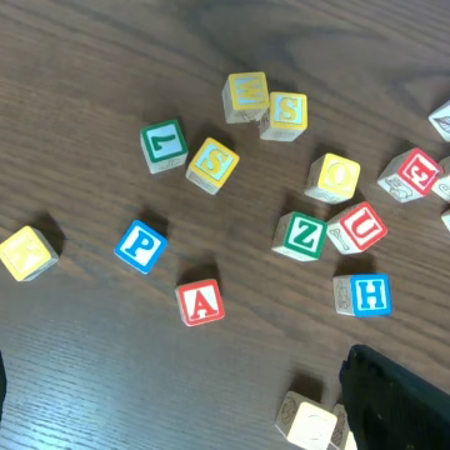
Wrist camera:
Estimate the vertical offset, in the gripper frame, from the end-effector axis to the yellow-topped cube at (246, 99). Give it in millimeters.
Up: 20 millimeters
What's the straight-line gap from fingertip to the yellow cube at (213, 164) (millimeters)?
236 millimeters
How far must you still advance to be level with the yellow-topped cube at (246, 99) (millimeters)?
264 millimeters
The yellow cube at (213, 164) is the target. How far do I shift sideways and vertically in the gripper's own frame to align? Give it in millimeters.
Right: 33 millimeters, then down: 24 millimeters
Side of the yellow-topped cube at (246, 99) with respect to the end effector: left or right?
Right
